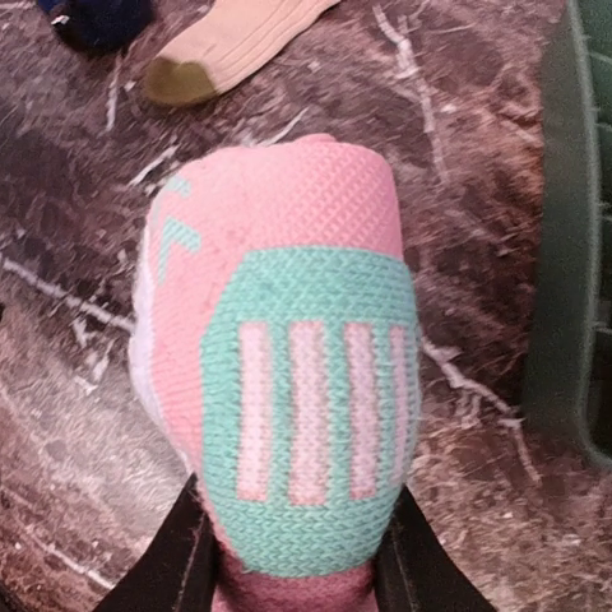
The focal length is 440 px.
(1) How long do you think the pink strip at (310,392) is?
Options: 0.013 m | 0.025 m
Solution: 0.025 m
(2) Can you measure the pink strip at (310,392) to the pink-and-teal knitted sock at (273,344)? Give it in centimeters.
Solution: 0.8 cm
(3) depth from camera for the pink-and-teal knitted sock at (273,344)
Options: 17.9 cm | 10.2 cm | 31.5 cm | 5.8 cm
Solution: 5.8 cm
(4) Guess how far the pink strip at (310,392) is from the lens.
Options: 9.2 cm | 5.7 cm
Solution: 5.7 cm
